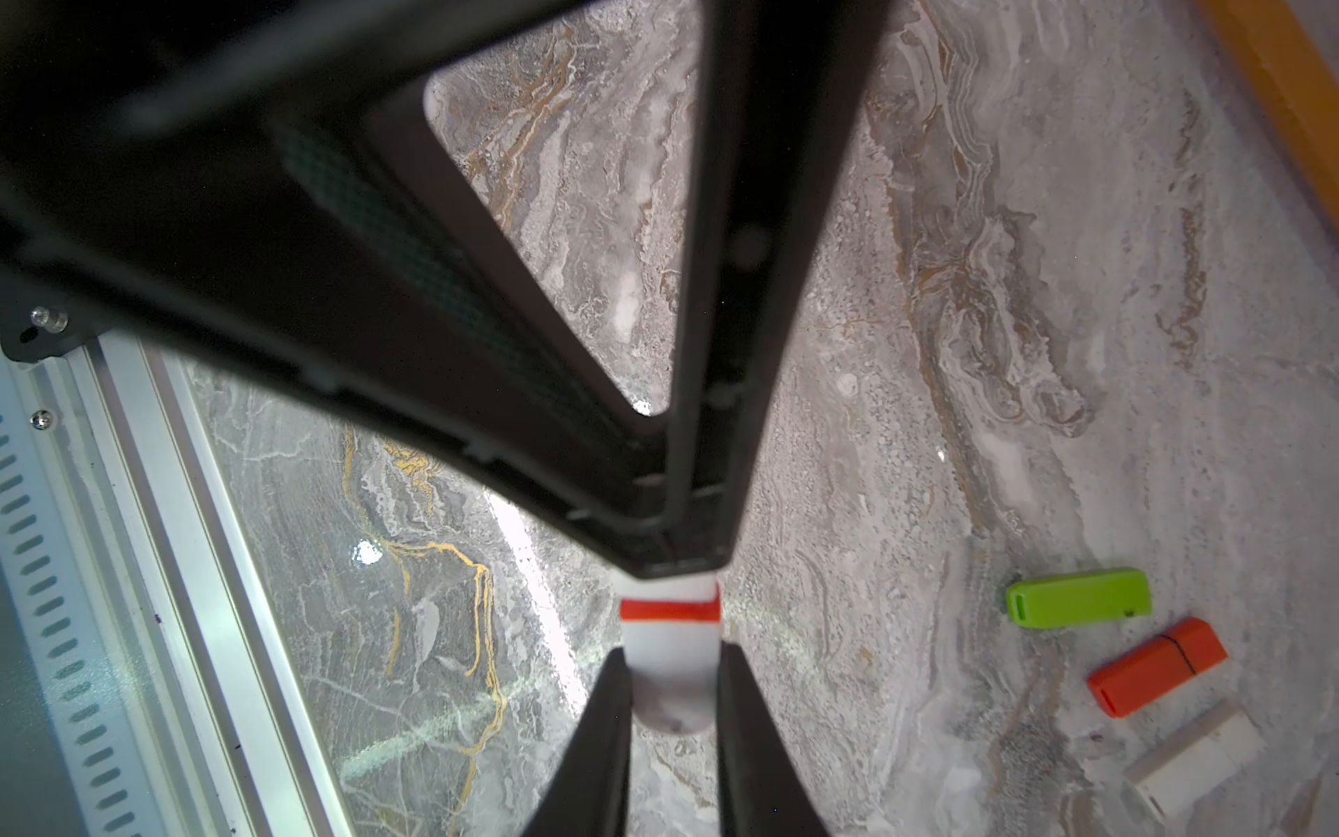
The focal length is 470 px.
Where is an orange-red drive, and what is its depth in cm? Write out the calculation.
Location: (1157, 678)
Opposite edges: (1097, 701), (1215, 633)
Size in pixels = sqrt((1215 - 1097)**2 + (701 - 633)**2) = 136 px
Real size ~ 5.7 cm
Depth = focal length * real size / size in pixels = 470 * 5.7 / 136 = 19.7 cm
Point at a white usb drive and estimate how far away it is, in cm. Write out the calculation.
Location: (670, 637)
Opposite edges: (625, 655), (719, 650)
Size in pixels = sqrt((719 - 625)**2 + (655 - 650)**2) = 94 px
Real size ~ 1.7 cm
Depth = focal length * real size / size in pixels = 470 * 1.7 / 94 = 8.5 cm
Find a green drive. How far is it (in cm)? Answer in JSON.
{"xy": [1077, 598], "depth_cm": 20.8}
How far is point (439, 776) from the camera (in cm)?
23.1
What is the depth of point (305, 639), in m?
0.239
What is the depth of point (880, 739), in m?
0.218
